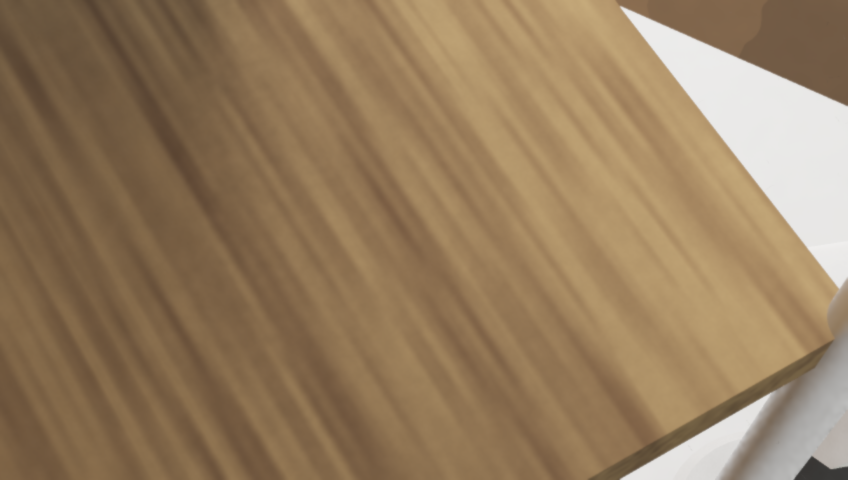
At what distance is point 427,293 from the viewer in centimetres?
35.1

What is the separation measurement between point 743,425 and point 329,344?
14.02 inches

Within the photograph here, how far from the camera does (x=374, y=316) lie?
13.70 inches

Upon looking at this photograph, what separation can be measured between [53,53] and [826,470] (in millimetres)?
265

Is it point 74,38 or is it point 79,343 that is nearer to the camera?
point 79,343

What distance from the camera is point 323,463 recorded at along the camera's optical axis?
0.332 meters

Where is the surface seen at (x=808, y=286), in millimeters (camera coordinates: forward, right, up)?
(359, 82, -10)

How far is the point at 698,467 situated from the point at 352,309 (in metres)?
0.301

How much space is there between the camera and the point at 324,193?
1.184ft

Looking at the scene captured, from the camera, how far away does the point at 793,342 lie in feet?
1.156

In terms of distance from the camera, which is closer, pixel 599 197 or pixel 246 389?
pixel 246 389

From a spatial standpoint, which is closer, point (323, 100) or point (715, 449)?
point (323, 100)

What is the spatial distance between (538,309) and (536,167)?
0.035 meters

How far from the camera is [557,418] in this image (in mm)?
340

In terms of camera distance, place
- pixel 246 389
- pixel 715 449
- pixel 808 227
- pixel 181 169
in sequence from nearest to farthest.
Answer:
pixel 246 389, pixel 181 169, pixel 715 449, pixel 808 227

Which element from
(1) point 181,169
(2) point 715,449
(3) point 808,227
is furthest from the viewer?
(3) point 808,227

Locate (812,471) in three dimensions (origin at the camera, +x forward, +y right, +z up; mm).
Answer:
(510, 118, -70)

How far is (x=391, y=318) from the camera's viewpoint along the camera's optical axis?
348 mm

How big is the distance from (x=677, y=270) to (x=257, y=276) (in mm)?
89

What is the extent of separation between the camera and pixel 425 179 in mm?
364

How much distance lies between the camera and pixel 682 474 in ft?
2.027

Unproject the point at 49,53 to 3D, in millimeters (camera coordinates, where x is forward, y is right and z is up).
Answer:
(373, -83, 41)
